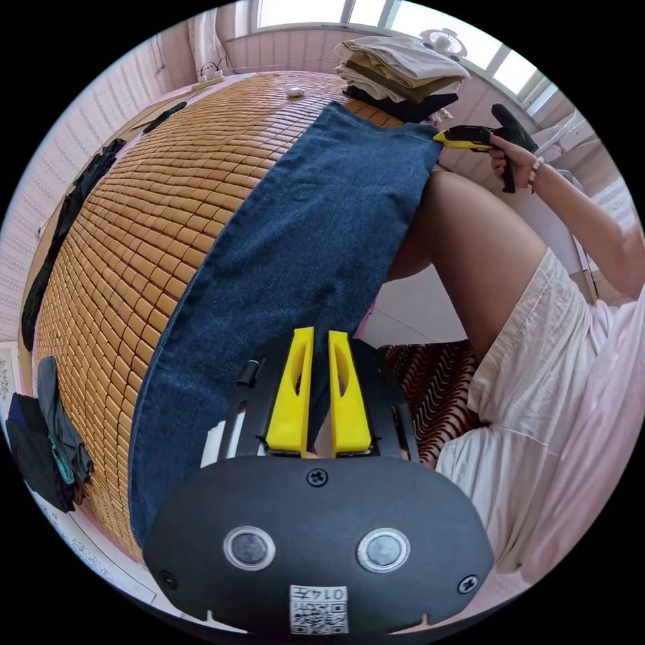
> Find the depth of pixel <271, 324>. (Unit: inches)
about 7.8 inches
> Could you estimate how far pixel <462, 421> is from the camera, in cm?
about 23.6 centimeters
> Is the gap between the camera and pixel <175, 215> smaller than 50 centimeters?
yes
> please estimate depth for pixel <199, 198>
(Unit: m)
about 0.229 meters
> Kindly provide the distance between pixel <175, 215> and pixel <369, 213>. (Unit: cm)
about 31.7 centimeters
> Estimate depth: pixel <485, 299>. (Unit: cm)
about 22.5 centimeters
